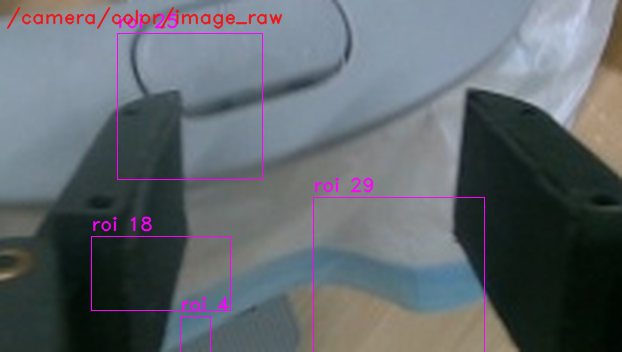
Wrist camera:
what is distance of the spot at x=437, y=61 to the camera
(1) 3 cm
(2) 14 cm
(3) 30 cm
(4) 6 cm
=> 2
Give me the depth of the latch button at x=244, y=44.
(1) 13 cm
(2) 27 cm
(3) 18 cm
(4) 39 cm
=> 1
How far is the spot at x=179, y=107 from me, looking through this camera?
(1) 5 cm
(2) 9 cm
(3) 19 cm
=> 2
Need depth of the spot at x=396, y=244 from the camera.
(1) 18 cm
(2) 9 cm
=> 1
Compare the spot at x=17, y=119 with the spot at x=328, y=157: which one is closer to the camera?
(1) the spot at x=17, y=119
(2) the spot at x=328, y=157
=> 1
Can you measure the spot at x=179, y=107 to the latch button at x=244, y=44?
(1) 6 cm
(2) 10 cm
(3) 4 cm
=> 3
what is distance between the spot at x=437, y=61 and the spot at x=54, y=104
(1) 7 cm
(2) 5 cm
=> 1
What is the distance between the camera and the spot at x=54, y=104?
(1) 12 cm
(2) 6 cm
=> 1
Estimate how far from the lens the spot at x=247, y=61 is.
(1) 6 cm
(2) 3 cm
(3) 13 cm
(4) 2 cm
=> 3
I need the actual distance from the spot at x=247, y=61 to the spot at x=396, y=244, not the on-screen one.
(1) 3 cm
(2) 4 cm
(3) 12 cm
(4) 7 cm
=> 4
